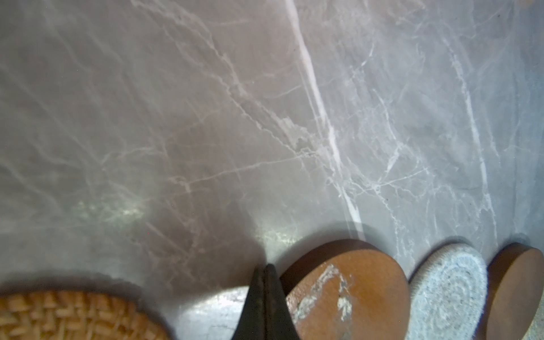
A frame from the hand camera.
Operator: When you look at this photo, can you tell me which of the two, the scuffed wooden coaster located at [347, 297] or the rattan coaster located at [73, 317], is positioned farther away from the camera that took it?
Robot: the scuffed wooden coaster
Operator: How far do you reckon the scuffed wooden coaster located at [347, 297] is from the spot at pixel [247, 194]? I need it in cm.
Robot: 8.1cm
Operator: From where this photo was taken, how far away is the spot at pixel [482, 194]? I need it in cm.
Robot: 15.9cm
Operator: Depth to the spot at pixel [414, 158], please. I need it in cm.
Robot: 12.6cm
Operator: Give the 3D distance separating the spot at pixel [482, 194] and the spot at pixel [140, 266]. I need it in cm.
Robot: 24.7cm
Operator: What's the 3D distance the rattan coaster located at [73, 317] to the spot at pixel [414, 158]? I need it in cm.
Robot: 18.5cm
